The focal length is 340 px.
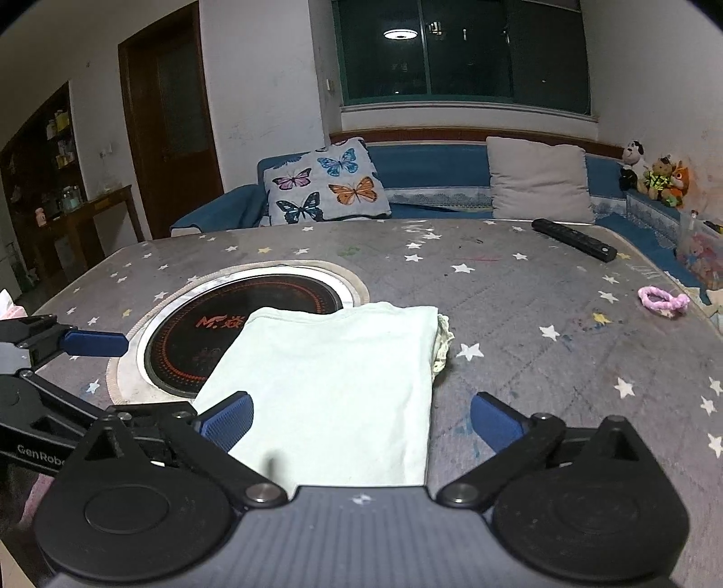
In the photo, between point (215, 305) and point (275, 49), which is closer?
point (215, 305)

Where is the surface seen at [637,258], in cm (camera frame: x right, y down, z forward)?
(44.8, -8.9, 40.3)

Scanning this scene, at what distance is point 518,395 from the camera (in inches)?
9.00

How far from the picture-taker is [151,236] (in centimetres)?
245.8

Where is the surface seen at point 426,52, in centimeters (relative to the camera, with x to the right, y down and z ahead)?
(49.9, -201.4, 198.1)

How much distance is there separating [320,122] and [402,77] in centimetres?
92.5

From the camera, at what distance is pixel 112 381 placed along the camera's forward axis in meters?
0.281

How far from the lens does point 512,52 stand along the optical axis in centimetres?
182.2

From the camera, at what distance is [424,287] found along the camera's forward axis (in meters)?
0.380

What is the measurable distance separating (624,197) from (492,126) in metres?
1.092

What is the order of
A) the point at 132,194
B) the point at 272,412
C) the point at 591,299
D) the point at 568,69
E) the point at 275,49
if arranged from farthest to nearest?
the point at 132,194, the point at 568,69, the point at 275,49, the point at 591,299, the point at 272,412

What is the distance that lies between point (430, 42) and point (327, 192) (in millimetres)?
1672

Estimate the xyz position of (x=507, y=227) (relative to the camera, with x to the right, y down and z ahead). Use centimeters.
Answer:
(25.5, -14.9, 53.6)

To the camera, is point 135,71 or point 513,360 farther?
point 135,71

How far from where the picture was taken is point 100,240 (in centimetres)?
256.3

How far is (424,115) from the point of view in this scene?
2116 mm

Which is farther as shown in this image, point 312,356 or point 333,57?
point 333,57

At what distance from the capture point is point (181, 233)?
1.410 metres

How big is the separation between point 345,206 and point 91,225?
276.7 centimetres

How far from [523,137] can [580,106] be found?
804mm

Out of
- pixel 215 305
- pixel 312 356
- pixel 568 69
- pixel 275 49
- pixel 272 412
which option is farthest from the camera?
pixel 568 69

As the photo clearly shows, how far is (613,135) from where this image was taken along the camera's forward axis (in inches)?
64.64

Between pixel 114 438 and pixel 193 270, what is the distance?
50.7cm
